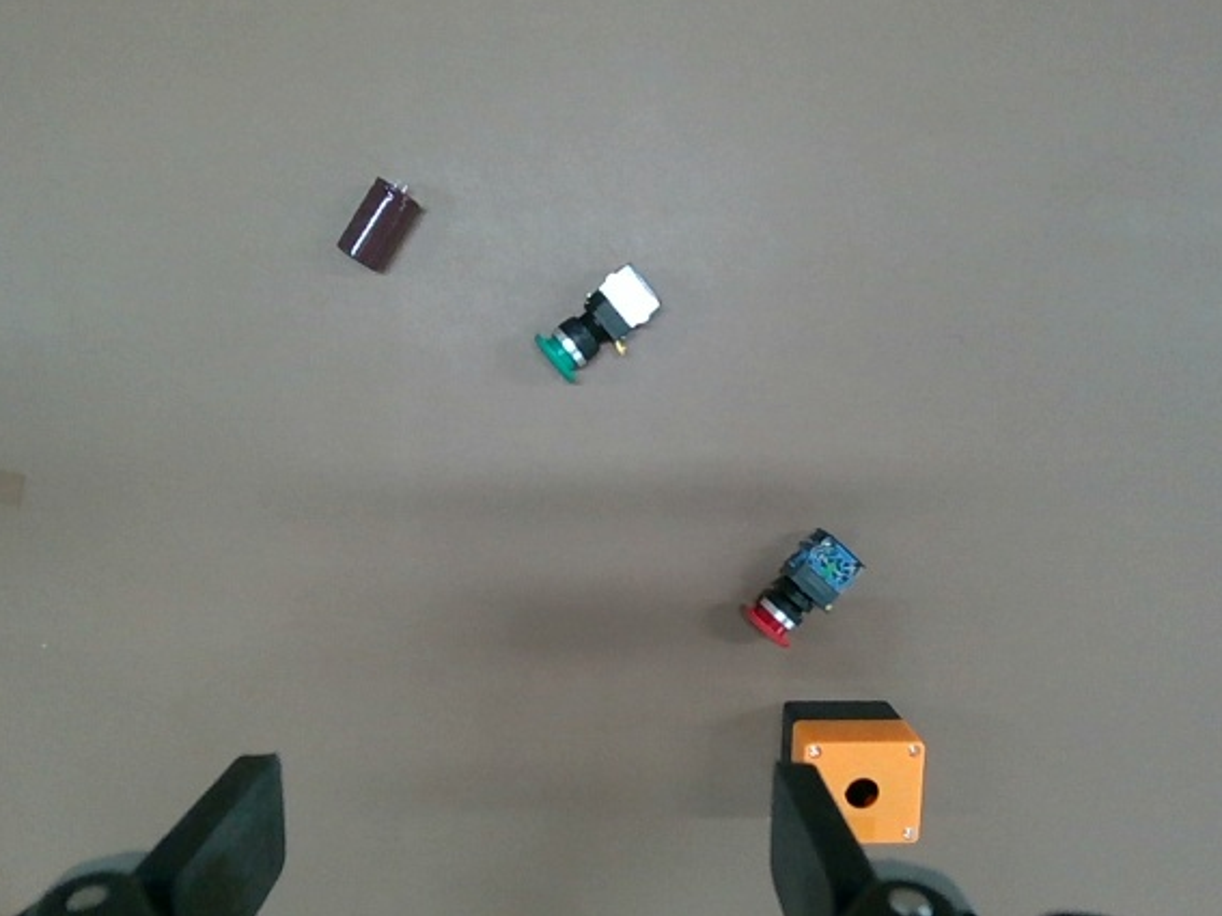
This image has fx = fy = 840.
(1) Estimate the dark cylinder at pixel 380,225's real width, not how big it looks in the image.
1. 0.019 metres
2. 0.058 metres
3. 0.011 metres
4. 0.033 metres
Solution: 4.
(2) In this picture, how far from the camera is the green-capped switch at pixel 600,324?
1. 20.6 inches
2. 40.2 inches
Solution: 1.
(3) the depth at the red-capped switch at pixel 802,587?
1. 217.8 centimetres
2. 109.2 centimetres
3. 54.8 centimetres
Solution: 3.
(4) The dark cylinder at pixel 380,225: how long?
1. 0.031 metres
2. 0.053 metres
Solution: 2.
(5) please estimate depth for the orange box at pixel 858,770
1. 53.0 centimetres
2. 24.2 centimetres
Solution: 1.
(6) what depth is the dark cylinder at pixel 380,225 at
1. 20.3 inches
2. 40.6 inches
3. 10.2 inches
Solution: 1.
